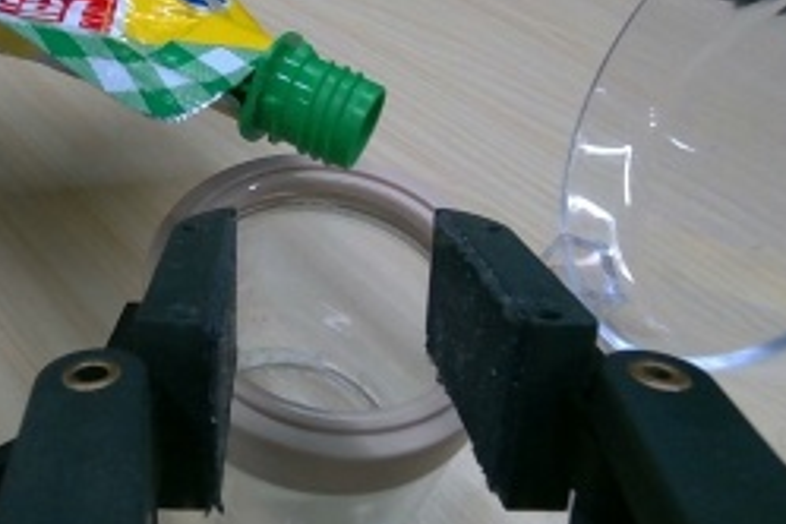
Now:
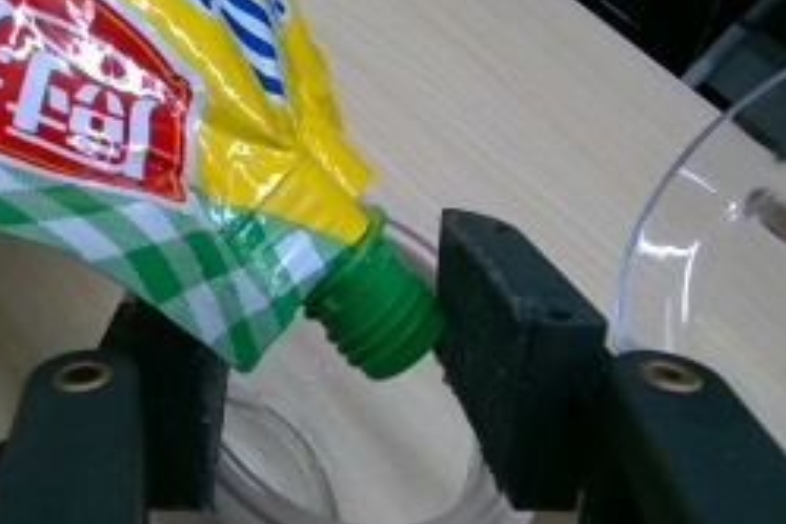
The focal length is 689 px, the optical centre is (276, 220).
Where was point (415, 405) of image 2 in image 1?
hidden
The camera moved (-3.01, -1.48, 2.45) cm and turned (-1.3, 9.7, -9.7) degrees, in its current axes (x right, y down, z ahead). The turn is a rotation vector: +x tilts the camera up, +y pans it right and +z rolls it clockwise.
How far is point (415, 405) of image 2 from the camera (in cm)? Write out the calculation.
Same point in image 1: hidden, so can't triangulate
Estimated depth ≈ 23.2 cm
